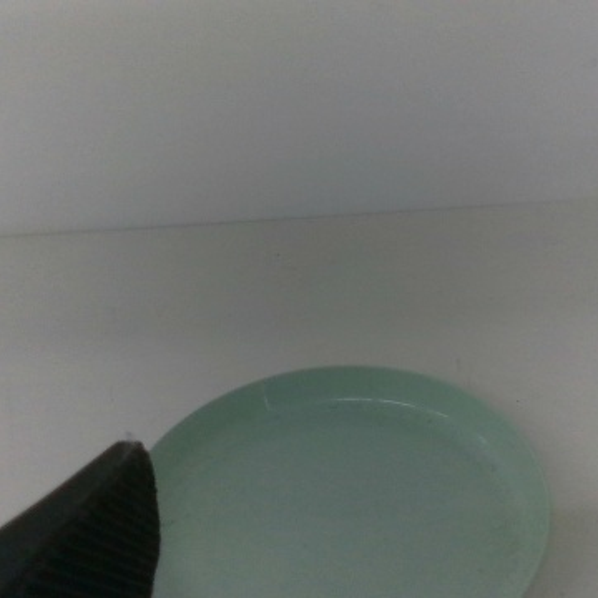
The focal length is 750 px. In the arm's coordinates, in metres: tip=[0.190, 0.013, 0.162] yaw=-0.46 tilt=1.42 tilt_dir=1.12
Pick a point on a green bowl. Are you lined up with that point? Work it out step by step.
Green bowl: pixel (352, 484)
Going straight down, the gripper lands: below the picture
Error right in the picture ≈ -0.011 m
Error up in the picture ≈ 0.186 m
Picture right, in the arm's axes = (cos(yaw), sin(yaw)) = (cos(-0.46), sin(-0.46)) = (0.896, -0.444)
Picture up, in the arm's axes = (-sin(yaw), cos(yaw)) = (0.444, 0.896)
Move = error right * picture right + error up * picture up = -0.011 * (0.896, -0.444) + 0.186 * (0.444, 0.896) = (0.073, 0.172) m
Goal = tip + move = (0.190, 0.013) + (0.073, 0.172) = (0.263, 0.185) m
Distance to move = sqrt(0.073^2 + 0.172^2) = 0.187 m
Lined up (within 0.02 m)? 0.187 >= 0.02, so no
